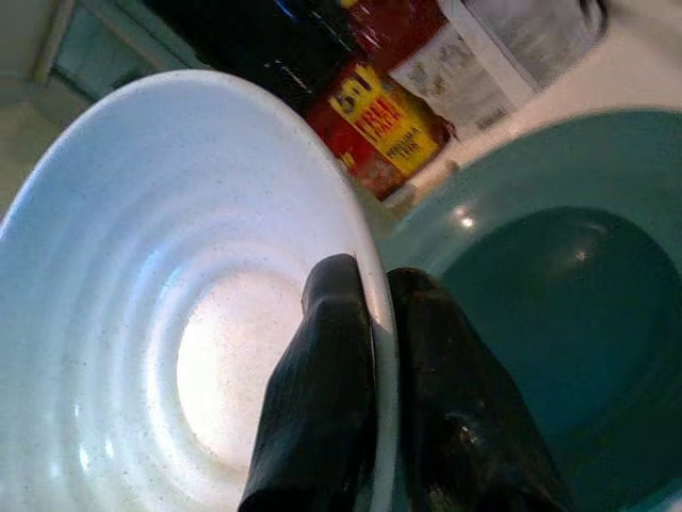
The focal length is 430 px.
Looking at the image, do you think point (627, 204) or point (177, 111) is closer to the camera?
point (177, 111)

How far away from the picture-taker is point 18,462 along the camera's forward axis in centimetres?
14.9

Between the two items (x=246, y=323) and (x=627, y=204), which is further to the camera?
(x=627, y=204)

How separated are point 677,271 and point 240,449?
6.58 inches

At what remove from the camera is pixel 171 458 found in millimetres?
144

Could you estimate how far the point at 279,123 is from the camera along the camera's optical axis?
0.315 ft

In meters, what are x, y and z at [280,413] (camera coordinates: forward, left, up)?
(0.061, 0.008, -0.023)

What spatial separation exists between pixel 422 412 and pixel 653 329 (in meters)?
0.144

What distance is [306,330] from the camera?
0.070 metres

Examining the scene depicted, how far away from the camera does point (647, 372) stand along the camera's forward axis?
15.3cm

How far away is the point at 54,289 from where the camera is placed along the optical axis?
15.9 cm

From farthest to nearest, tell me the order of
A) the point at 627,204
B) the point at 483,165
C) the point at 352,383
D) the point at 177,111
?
1. the point at 483,165
2. the point at 627,204
3. the point at 177,111
4. the point at 352,383

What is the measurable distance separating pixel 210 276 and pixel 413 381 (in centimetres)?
10.4

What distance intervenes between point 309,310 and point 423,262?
9.43 inches

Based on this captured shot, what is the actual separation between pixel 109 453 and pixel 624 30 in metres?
0.403

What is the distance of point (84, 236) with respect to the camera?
0.516 feet

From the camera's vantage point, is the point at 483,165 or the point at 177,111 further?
the point at 483,165

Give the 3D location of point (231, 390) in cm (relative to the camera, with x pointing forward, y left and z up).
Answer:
(13.7, 3.4, -4.4)

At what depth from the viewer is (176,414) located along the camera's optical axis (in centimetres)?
14.9

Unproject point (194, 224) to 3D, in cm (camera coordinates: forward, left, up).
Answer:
(14.9, 5.0, 0.9)

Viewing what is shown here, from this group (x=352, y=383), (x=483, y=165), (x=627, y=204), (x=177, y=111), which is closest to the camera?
(x=352, y=383)

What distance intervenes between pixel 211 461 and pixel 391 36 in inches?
14.16

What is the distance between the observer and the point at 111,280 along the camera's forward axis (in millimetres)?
161
